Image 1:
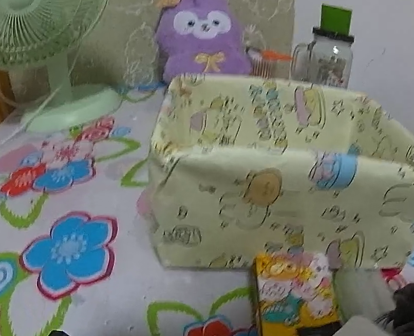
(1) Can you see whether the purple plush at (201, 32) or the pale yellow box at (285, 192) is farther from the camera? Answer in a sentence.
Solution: I think the purple plush.
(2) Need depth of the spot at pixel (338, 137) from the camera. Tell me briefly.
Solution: 30.9 cm from the camera.
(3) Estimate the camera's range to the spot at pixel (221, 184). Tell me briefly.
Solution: 16.8 cm, roughly.
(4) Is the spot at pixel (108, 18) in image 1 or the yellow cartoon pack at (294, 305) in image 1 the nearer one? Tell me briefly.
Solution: The yellow cartoon pack at (294, 305) in image 1, it seems.
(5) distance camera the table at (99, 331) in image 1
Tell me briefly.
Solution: 16.9 cm.
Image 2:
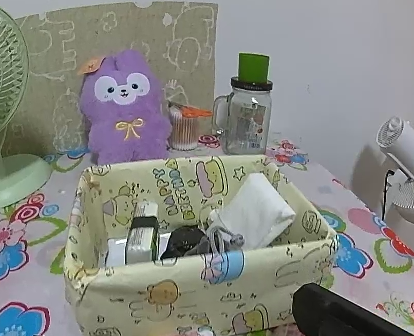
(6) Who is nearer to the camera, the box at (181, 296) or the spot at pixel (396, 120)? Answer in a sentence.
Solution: The box at (181, 296) is nearer the lens.
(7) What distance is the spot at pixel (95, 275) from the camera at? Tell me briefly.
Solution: Roughly 16.6 cm.
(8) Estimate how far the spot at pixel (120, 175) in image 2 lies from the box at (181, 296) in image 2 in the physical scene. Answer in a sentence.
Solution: It comes to 15.2 cm.
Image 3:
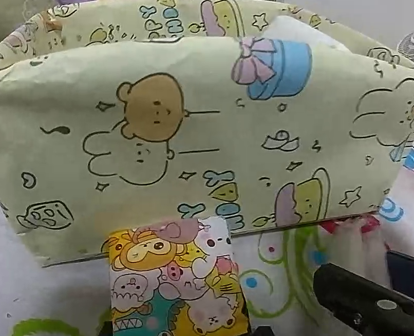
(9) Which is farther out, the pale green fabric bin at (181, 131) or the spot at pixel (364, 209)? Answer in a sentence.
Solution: The spot at pixel (364, 209) is the farther one.
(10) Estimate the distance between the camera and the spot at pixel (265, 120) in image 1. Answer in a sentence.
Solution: Its depth is about 30.5 cm.
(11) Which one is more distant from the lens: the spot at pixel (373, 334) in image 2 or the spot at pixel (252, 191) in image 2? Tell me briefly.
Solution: The spot at pixel (252, 191) in image 2, by depth.
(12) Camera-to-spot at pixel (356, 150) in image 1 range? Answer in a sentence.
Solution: It's about 29.5 cm away.
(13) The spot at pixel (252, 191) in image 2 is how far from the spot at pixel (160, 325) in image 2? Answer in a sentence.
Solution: I'd say 15.0 cm.
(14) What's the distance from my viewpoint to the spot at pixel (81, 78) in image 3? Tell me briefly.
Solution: 8.0 cm or so.
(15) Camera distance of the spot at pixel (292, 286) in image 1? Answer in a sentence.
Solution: The depth is 17.5 cm.
